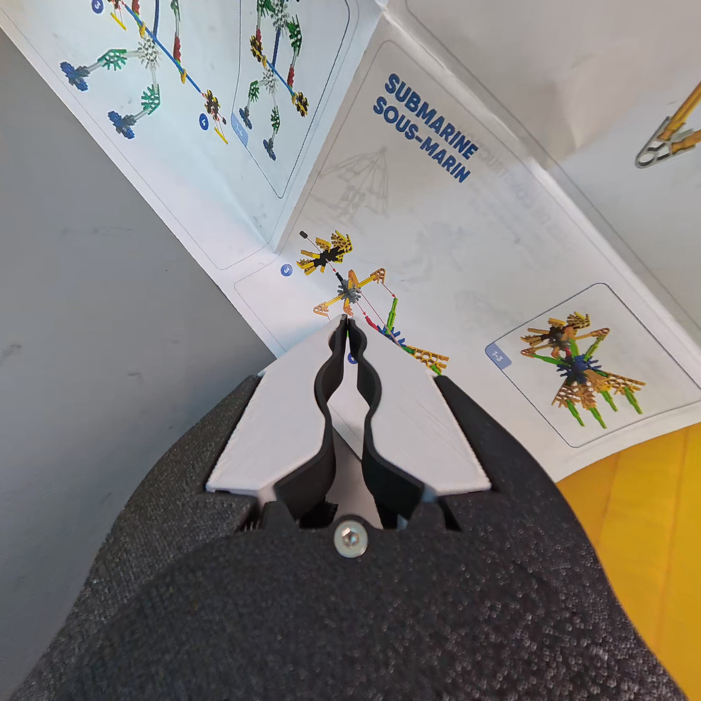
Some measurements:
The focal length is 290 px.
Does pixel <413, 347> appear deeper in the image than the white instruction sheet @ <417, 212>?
yes
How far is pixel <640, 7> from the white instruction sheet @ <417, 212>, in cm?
6.9
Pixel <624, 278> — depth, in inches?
4.1
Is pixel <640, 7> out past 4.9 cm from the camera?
yes
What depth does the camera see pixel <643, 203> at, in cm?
9.2
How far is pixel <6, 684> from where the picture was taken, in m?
0.098
